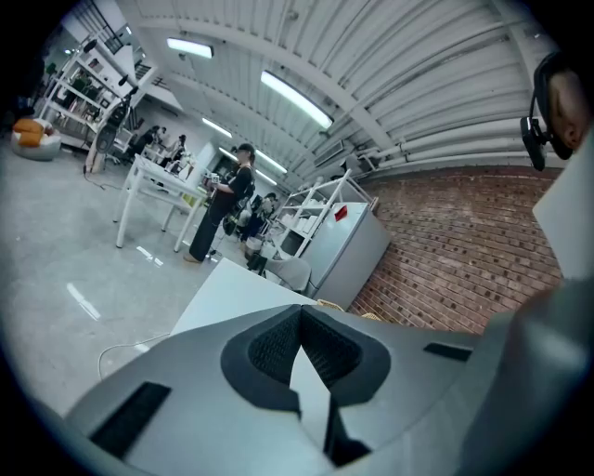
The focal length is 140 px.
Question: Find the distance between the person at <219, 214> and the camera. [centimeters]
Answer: 156.9 cm.

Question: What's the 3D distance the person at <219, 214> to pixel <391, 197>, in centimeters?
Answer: 229.4 cm.

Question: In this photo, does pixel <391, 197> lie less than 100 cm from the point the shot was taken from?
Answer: No.

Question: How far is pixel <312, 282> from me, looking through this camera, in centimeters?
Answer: 121.4 cm.

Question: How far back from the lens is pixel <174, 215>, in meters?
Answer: 2.302 m.

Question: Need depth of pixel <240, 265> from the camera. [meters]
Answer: 2.290 m.

